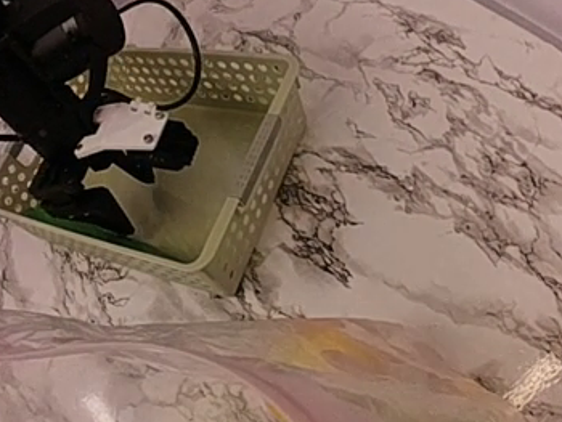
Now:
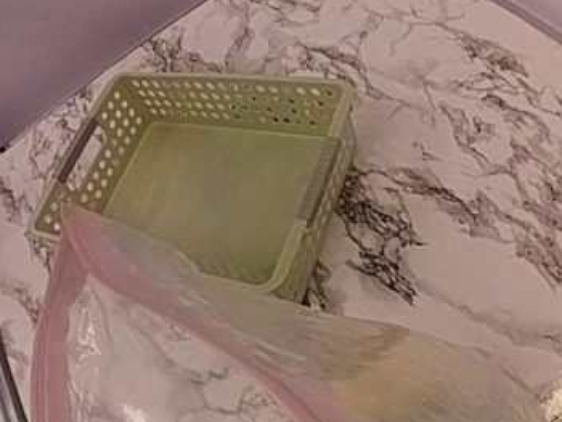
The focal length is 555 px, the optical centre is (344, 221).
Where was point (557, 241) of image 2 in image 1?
[498, 214]
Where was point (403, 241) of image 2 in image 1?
[337, 221]
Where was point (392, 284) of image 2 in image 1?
[326, 266]
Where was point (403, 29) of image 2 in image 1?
[338, 8]
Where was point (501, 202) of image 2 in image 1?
[438, 177]
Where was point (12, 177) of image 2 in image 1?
out of view
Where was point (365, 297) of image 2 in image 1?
[299, 281]
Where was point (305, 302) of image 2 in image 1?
[240, 289]
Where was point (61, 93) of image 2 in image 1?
hidden
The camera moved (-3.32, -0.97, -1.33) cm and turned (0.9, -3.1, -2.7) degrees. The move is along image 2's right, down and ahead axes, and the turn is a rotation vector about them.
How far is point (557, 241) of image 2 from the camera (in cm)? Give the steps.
In image 1: (498, 214)
Lens distortion: too large to triangulate
Depth: about 45.9 cm
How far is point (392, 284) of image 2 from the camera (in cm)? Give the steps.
In image 1: (326, 266)
Lens distortion: small
Without the rotation = (326, 266) rotated by (-0.9, 3.1, 2.7) degrees = (354, 275)
Disparity in x = 354 - 392 = -38 px
Pixels from centre = 354 - 344 = 10 px
Depth = (focal length * move right - pixels from centre * move ahead) / disparity = (555 * (-3.32) - 10 * (-1.33)) / (-38) = (-1842.6 - (-13.3)) / (-38) = -1829.3 / (-38) = 48.1 cm
